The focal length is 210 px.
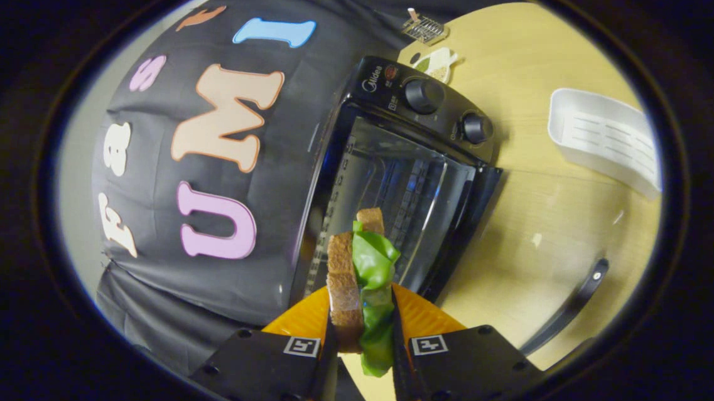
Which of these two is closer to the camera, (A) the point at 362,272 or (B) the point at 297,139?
(A) the point at 362,272

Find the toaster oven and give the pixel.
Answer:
(399, 176)

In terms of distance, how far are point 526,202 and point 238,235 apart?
73.0 centimetres

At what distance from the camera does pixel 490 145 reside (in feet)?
0.615

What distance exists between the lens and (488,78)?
0.219 m

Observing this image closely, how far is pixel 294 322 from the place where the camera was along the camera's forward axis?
0.264 ft

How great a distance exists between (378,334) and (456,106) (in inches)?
8.41

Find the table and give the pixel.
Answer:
(556, 220)

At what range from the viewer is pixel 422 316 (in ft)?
0.277

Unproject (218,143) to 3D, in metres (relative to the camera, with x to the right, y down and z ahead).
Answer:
(-0.412, -0.195, 0.489)

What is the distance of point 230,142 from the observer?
50.1 cm

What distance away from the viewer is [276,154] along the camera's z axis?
56.0 centimetres

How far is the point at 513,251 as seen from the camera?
0.542 ft

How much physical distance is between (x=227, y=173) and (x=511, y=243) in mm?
678

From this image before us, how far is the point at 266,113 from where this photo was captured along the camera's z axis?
0.512 metres

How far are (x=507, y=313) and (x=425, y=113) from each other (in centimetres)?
24.3

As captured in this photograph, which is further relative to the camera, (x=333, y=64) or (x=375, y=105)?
(x=333, y=64)

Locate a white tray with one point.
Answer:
(606, 138)

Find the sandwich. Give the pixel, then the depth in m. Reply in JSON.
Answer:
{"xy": [361, 288], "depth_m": 0.103}

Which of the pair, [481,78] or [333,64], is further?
[333,64]

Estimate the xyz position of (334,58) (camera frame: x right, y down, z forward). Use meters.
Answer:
(-0.080, -0.529, 0.508)
